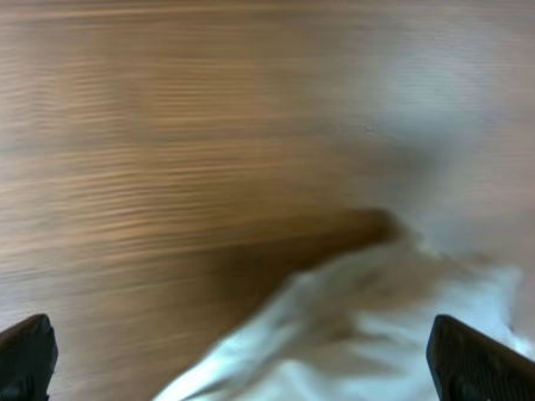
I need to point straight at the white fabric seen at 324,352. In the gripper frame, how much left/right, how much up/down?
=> 4.5 centimetres to the right, then 10.1 centimetres down
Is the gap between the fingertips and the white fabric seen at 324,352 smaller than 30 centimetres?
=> yes
